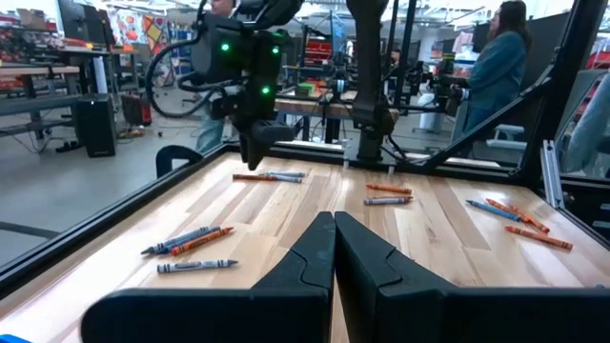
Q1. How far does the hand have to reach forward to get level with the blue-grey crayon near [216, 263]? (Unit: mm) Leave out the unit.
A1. 218

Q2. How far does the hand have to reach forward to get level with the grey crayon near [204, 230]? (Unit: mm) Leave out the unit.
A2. 290

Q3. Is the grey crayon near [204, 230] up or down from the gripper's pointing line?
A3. down

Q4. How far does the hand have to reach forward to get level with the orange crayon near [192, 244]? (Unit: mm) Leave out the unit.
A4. 254

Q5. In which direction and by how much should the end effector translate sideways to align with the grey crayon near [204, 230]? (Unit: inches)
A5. 6.2 left

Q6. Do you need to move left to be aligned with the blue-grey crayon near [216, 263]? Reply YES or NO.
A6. YES

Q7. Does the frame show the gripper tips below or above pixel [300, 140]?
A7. below

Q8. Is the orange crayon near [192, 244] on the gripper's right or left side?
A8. left

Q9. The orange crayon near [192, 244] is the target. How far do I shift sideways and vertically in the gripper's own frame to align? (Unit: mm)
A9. 164 left, 171 down

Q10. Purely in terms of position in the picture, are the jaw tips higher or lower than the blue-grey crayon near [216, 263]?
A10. higher

